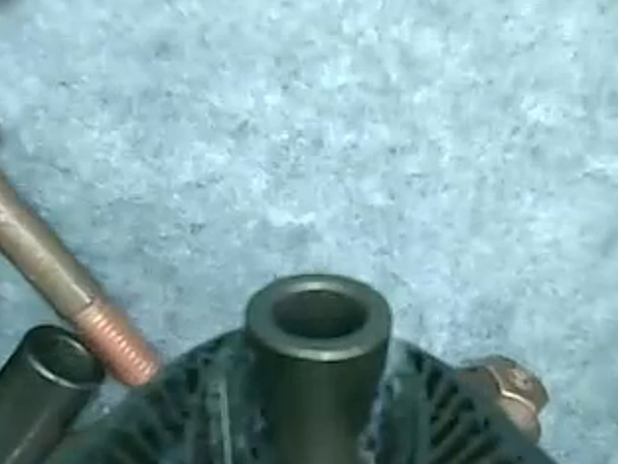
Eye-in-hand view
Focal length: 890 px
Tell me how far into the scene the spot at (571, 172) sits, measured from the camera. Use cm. roughly 16.9 cm
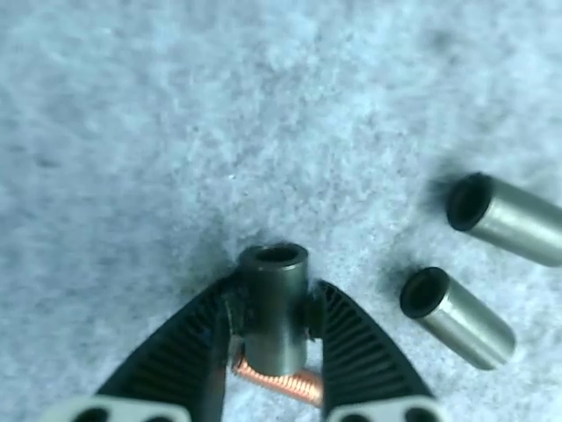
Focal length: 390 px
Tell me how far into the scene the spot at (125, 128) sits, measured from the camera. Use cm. roughly 9.8 cm
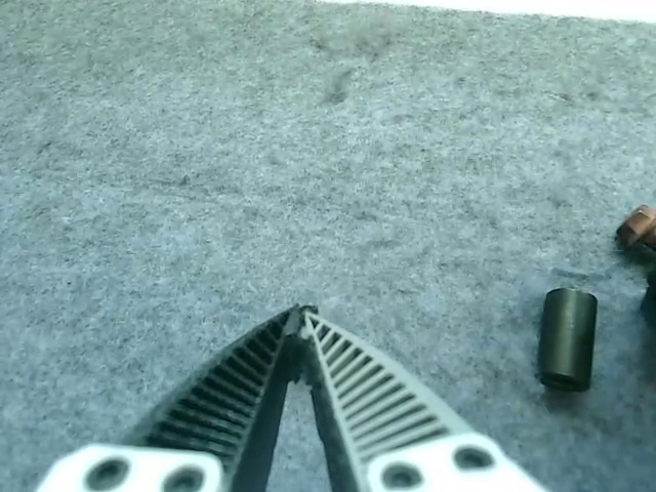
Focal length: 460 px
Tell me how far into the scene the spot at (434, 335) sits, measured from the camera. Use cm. roughly 18.6 cm
